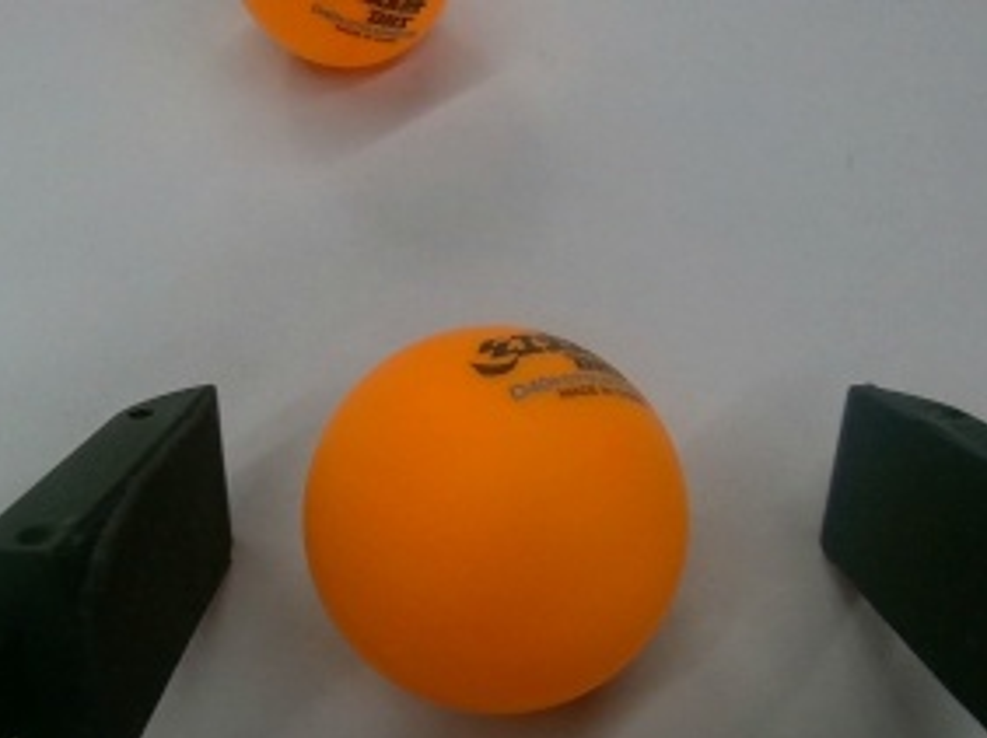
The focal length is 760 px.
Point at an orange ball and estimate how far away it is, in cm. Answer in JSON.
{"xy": [495, 515], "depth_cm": 6.6}
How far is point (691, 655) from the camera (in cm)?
9.4
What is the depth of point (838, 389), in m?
0.11
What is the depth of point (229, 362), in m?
0.11
